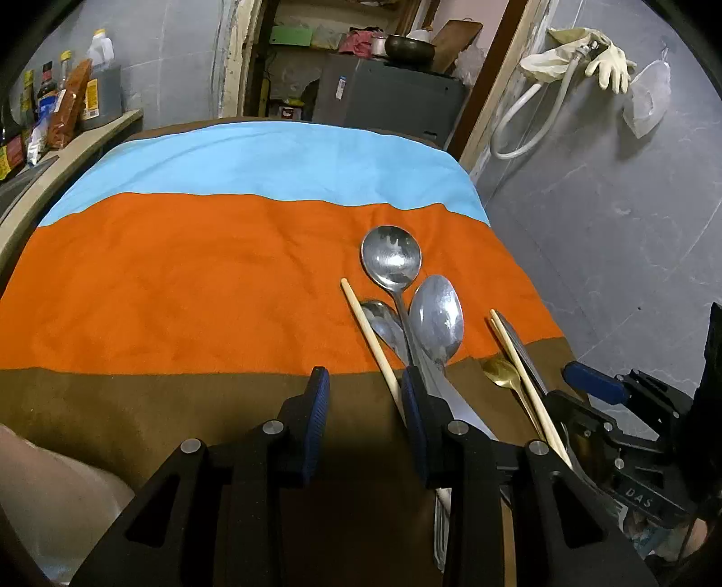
distance camera to the spot at pixel (391,509) (centimetres) = 9.4
distance camera to the striped cloth at (180,280) (centimetres) = 13.8
distance camera to the oval spoon at (436,316) (centimetres) = 15.8
distance camera to the spot at pixel (570,374) (centimetres) = 16.0
distance camera to the round steel spoon at (391,259) (centimetres) = 18.0
distance camera to the single chopstick at (370,334) (centimetres) = 14.5
the spot at pixel (296,171) camera range (centimetres) = 23.2
